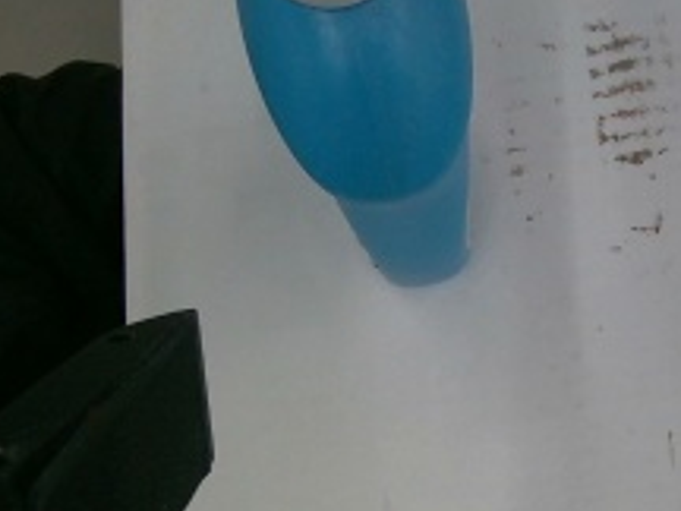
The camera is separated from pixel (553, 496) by 27.5 centimetres.
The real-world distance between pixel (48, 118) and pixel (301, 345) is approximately 26.0 centimetres.
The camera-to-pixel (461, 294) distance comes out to 30.1 centimetres.
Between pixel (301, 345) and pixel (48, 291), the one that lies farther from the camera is pixel (48, 291).
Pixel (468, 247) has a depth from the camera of 28.6 centimetres.
